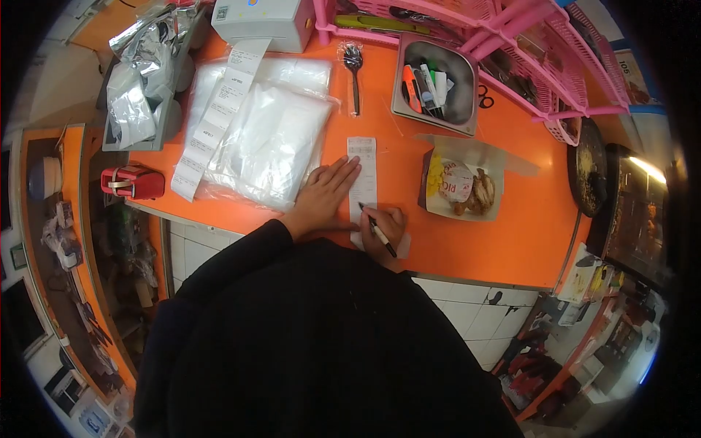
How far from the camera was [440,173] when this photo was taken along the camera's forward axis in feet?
1.354

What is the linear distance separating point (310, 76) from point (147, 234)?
1.574 meters

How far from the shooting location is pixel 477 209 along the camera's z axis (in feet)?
1.394

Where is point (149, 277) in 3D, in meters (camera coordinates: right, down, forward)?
(-1.209, 0.386, 1.042)

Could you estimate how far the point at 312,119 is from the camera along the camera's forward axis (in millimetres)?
374

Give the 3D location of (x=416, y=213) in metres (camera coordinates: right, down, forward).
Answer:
(0.166, -0.009, 0.442)

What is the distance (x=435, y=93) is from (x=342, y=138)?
0.220m

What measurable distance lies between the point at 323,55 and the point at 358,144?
0.696 ft

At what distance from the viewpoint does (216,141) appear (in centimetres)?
38.4

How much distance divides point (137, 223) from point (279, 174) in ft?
4.423

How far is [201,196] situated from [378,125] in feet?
1.310

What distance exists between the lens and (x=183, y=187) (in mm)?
389

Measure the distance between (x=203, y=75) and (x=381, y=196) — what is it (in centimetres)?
49.3

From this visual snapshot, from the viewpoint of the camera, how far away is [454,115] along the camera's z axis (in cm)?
38.4

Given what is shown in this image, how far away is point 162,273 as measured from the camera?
122.8 centimetres

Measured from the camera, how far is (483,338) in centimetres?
150.8

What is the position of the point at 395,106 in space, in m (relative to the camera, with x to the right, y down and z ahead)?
(0.094, -0.178, 0.319)

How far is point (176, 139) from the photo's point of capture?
1.339ft
